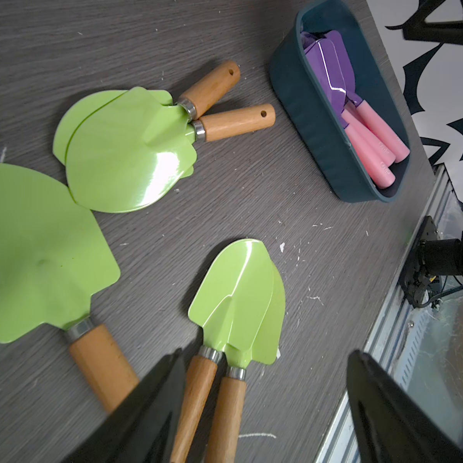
Operator: Shifting the wooden handle at pixel (101, 360) which way, right or left in the camera view, would widen the horizontal gap between it and the green shovel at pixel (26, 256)?
Robot: right
Operator: After trading the spots of the pink handle at pixel (381, 129) and the wooden handle at pixel (101, 360), which way would the wooden handle at pixel (101, 360) have moved in the picture, left or right?
Robot: right
Operator: After turning the image a quarter turn clockwise, would the green shovel sit below or above the pink handle at pixel (381, 129)?
Robot: above
Operator: If a portrait-mode effect kept the foreground crisp and blurred the background, which of the pink handle at pixel (381, 129) or the wooden handle at pixel (101, 360) would end up blurrier?
Robot: the pink handle
Operator: Which wording, farther from or closer to, turns 'the wooden handle at pixel (101, 360) is ___ the lens than the pink handle at pixel (381, 129)' into a correct statement?
Robot: closer to
Operator: Which side border of the image, right or left, has more space between it and the dark blue storage box at pixel (325, 16)?
Robot: left
